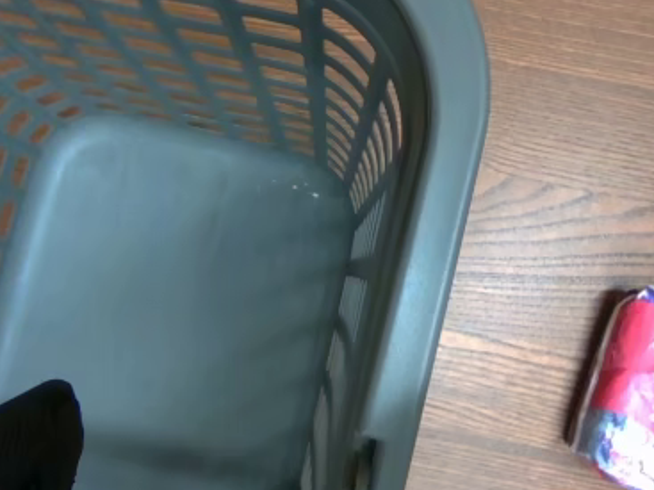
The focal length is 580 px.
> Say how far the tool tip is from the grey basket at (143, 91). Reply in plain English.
My estimate: 32.5 cm.
